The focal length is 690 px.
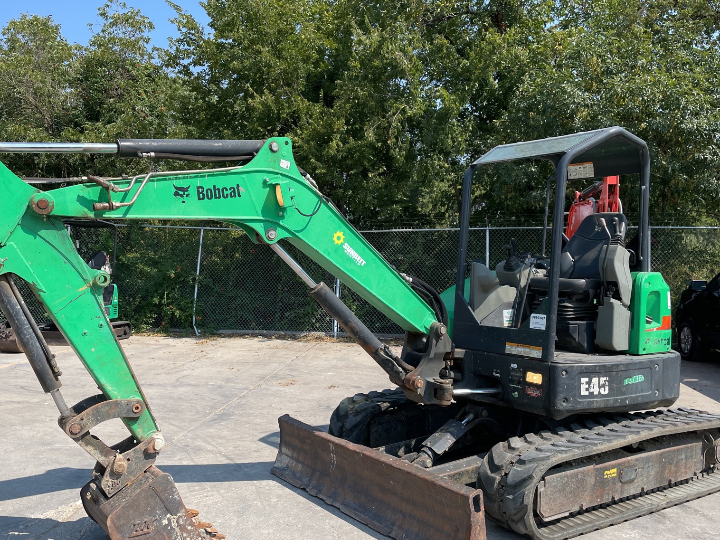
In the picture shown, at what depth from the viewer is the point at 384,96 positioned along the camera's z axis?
544 inches

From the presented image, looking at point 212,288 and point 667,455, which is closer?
point 667,455

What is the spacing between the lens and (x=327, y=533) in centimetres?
464

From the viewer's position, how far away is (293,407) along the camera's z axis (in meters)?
8.26

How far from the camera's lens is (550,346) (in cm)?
477

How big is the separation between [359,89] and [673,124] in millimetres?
5669

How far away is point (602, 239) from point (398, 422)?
2256 mm

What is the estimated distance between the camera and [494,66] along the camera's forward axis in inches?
547

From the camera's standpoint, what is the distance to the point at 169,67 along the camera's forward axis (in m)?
16.0

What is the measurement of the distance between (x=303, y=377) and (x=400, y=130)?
5.73m

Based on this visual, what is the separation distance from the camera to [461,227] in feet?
18.9

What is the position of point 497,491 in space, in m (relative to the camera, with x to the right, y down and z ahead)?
(0.89, 1.43, 4.45)

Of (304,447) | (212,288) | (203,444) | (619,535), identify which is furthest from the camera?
(212,288)

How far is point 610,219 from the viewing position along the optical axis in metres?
5.56

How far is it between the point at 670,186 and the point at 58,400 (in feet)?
37.4

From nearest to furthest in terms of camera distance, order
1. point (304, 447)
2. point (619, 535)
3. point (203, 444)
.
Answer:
point (619, 535) → point (304, 447) → point (203, 444)

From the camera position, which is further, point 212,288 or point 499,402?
point 212,288

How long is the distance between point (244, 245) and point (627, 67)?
317 inches

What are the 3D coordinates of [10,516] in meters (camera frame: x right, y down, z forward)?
(-2.52, 1.78, 4.82)

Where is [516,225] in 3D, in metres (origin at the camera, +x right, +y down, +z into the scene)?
(3.05, -0.87, 13.62)

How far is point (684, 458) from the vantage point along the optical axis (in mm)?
5537

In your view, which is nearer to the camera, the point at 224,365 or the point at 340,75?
the point at 224,365

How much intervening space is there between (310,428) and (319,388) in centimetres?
381
